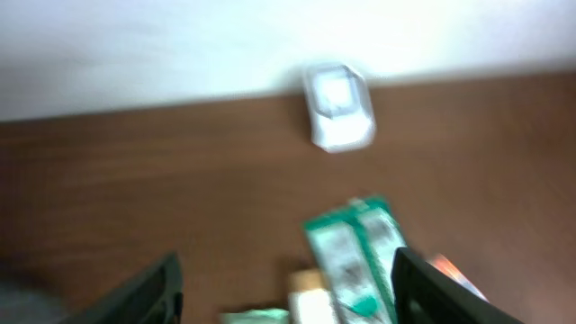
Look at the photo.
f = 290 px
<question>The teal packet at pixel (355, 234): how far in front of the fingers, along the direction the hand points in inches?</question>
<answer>11.3 inches.</answer>
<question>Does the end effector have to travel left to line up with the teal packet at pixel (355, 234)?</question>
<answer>No.</answer>
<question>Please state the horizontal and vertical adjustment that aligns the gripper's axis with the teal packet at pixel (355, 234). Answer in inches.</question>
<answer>4.0 inches to the right; 8.9 inches down.</answer>
